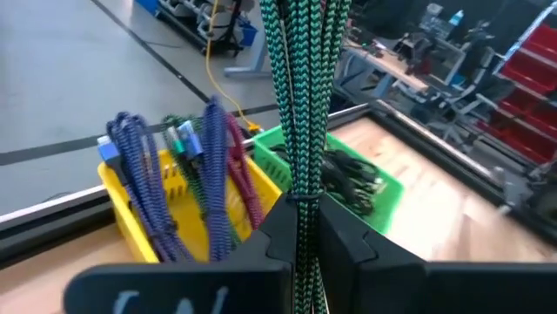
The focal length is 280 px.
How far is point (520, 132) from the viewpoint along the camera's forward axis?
3353 mm

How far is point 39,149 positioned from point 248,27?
2.444 m

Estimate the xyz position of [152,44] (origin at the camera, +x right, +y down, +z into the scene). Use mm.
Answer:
(-1141, -1026, 2490)

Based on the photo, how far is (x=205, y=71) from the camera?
2494 mm

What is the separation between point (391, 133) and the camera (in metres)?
0.607

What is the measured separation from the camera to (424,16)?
3765mm

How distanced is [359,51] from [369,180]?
1.632m

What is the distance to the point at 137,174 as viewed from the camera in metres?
0.173

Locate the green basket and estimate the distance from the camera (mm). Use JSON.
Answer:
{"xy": [385, 191], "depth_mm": 329}

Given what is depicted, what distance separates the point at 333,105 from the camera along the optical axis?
1250 millimetres

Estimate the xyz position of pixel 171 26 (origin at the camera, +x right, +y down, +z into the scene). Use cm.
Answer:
(-116.6, -140.8, 296.8)

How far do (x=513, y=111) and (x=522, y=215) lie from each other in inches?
148.67

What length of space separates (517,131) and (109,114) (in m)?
4.229

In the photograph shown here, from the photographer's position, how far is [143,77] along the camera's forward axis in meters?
2.011

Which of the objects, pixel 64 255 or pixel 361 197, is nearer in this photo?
pixel 64 255

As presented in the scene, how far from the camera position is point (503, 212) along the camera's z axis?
0.508 m

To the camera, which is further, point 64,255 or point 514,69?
point 514,69
